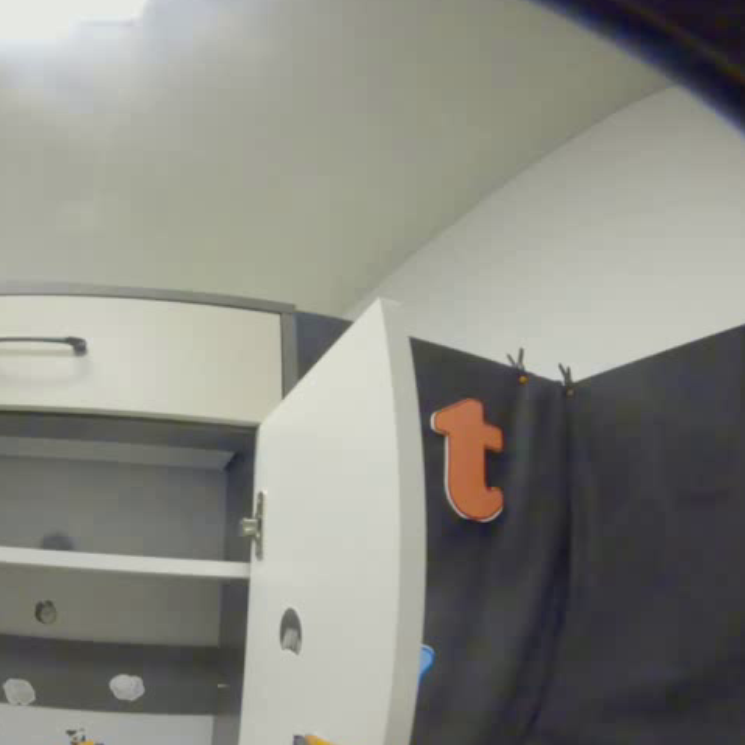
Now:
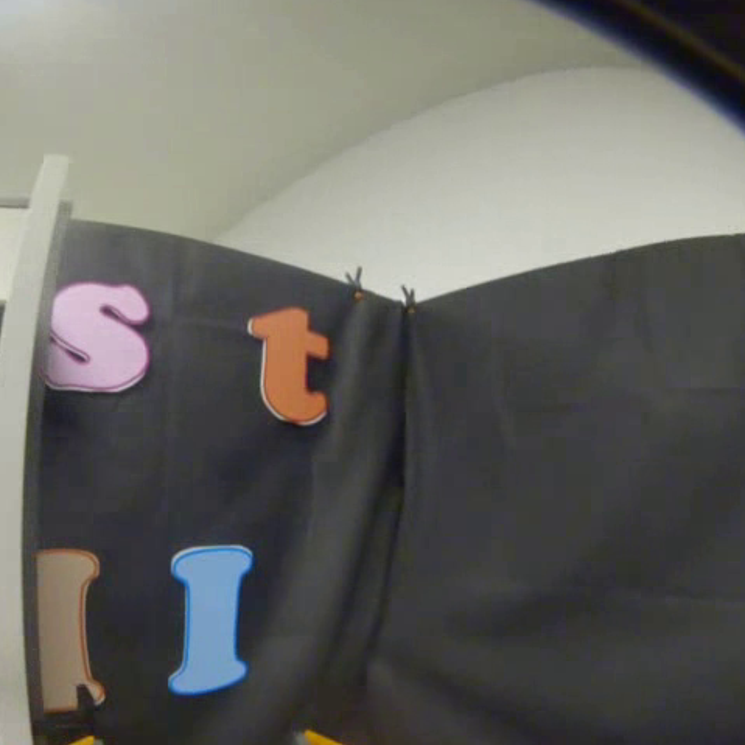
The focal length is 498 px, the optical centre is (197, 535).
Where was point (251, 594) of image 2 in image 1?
[428, 689]
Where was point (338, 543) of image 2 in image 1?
[510, 637]
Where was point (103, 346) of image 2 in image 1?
hidden
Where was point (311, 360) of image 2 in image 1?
[488, 453]
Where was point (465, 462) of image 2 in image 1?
[626, 554]
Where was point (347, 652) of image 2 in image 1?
[508, 739]
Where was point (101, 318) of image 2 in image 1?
hidden
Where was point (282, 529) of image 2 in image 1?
[460, 626]
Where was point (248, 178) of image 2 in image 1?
[378, 243]
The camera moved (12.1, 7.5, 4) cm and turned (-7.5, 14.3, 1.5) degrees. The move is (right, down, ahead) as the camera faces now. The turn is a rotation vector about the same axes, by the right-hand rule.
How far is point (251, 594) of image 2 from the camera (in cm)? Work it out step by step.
Match in image 1: (428, 689)
Lens distortion: too large to triangulate
Depth ≈ 87.9 cm
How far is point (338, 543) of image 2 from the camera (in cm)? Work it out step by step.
Match in image 1: (510, 637)
Lens distortion: too large to triangulate
Depth ≈ 90.6 cm
